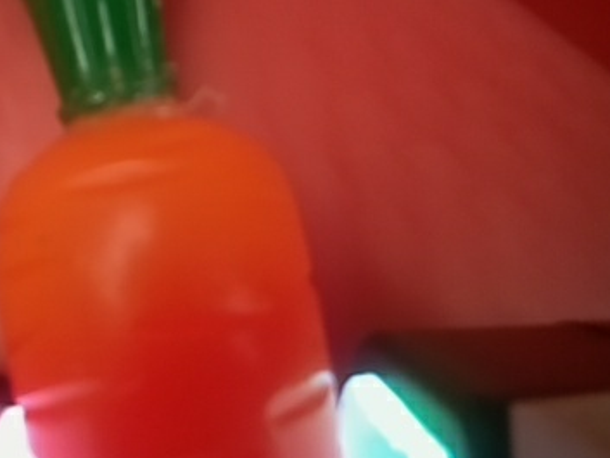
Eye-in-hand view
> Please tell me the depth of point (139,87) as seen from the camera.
Roughly 6.3 cm.
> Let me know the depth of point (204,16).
It's about 8.3 cm away.
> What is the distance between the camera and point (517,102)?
The camera is 9.5 cm from point (517,102).
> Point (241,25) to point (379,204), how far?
Straight line: 3.4 cm.
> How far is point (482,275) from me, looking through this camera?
It's roughly 9.0 cm from the lens.
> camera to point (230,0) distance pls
Close to 8.4 cm.
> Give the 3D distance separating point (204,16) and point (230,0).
Roughly 0.5 cm in a straight line.
